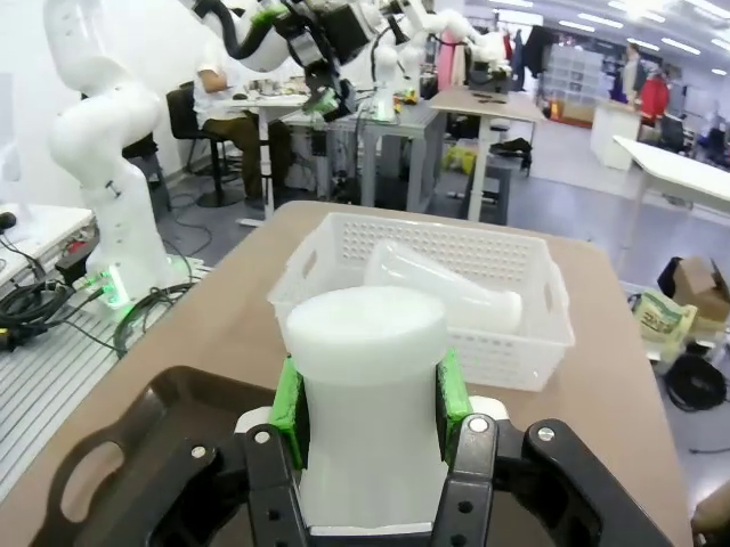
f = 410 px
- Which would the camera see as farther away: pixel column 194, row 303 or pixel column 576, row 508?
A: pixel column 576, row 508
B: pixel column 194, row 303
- B: pixel column 194, row 303
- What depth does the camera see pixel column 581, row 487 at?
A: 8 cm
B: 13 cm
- A: 8 cm
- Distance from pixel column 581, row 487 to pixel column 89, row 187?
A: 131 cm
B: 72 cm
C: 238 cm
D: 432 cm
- B: 72 cm
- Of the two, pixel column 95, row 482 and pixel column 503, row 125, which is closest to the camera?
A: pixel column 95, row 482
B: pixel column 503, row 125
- A: pixel column 95, row 482
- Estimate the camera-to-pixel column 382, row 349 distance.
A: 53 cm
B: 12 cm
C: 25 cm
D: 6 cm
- B: 12 cm
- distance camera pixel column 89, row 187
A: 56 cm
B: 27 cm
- A: 56 cm
